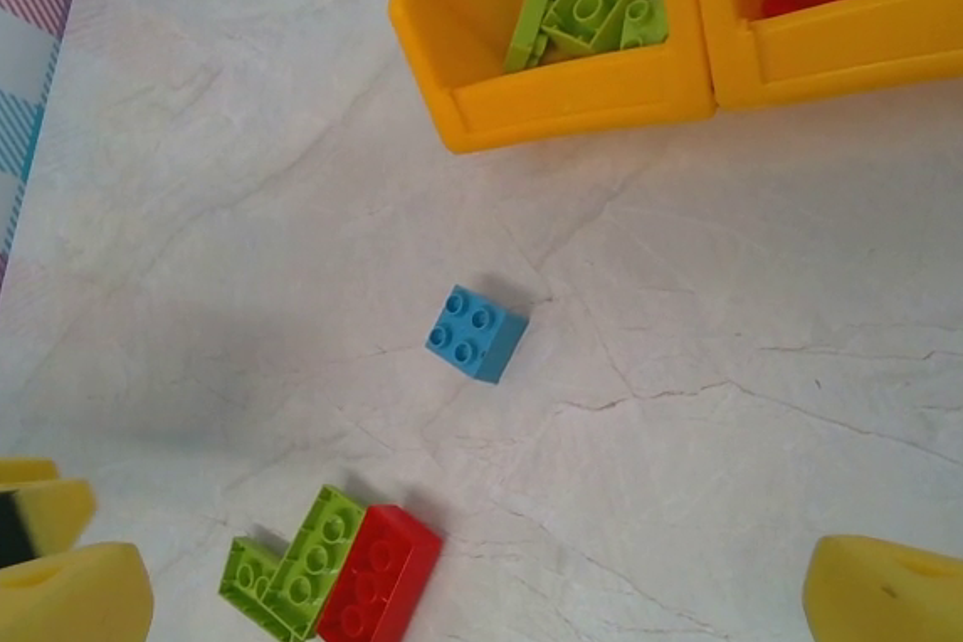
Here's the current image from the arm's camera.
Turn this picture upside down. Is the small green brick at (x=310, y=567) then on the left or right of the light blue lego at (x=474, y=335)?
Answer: right
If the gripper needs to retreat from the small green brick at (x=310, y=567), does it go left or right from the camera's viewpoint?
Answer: right
